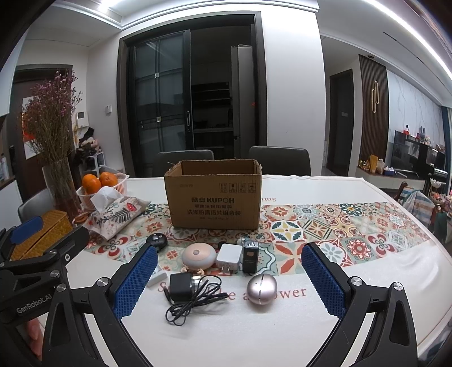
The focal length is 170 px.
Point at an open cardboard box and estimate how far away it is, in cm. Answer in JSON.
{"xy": [215, 198], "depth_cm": 40.9}
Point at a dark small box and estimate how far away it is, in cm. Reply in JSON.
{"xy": [250, 257], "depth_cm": 29.6}
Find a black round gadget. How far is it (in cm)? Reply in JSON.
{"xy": [157, 240], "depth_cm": 37.0}
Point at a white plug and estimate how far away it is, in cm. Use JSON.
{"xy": [228, 255], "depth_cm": 33.2}
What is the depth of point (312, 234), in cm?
40.7
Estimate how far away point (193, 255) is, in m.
0.32
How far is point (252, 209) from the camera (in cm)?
41.3
